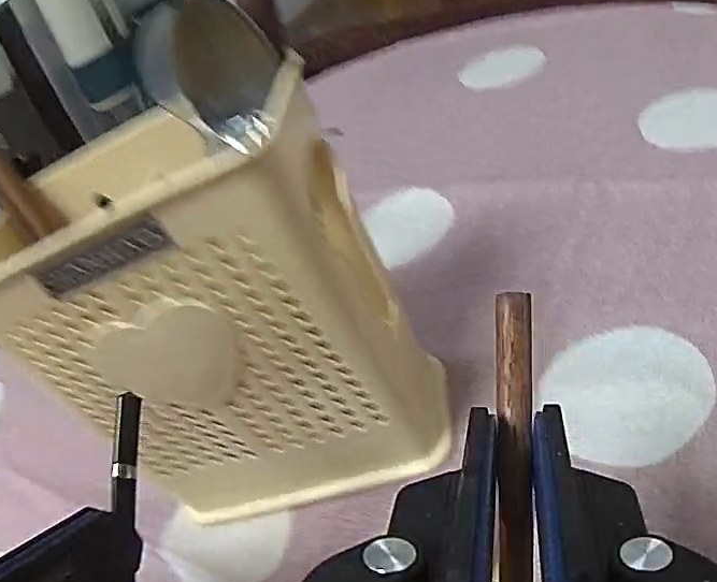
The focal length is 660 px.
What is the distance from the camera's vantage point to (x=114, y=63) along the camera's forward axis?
77.1cm

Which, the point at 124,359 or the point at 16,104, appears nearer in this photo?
the point at 124,359

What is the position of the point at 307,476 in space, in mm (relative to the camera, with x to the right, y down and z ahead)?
(-23, 76, 269)

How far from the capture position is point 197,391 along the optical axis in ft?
0.751

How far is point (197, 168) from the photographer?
171mm

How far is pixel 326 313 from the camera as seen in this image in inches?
8.06

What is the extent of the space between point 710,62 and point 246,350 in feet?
1.198

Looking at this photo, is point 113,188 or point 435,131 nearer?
point 113,188

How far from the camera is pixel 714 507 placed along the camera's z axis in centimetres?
19.3

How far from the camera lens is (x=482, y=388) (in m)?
0.279

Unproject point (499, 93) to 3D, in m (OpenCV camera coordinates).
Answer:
(0.102, -0.147, 0.470)

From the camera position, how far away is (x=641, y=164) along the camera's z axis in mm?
339

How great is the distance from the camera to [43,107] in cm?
78.2

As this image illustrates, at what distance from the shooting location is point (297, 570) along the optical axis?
0.254 metres

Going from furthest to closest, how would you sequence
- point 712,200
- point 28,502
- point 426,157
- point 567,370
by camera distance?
point 426,157, point 28,502, point 712,200, point 567,370

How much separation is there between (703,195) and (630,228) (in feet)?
0.142

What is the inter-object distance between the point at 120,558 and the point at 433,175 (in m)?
0.322

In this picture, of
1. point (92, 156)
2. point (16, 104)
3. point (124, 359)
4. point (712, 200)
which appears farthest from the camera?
point (16, 104)

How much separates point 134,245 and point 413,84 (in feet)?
1.348

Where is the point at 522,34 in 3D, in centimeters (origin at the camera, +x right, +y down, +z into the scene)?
(13.8, -22.6, 53.8)

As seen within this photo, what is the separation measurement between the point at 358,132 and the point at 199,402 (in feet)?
1.094

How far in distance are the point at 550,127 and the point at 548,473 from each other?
353mm

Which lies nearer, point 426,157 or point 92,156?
point 92,156
